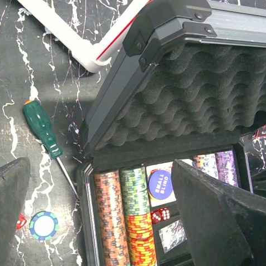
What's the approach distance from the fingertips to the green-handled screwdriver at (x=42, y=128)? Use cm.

14 cm.

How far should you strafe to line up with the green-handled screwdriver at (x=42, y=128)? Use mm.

Left 82 mm.

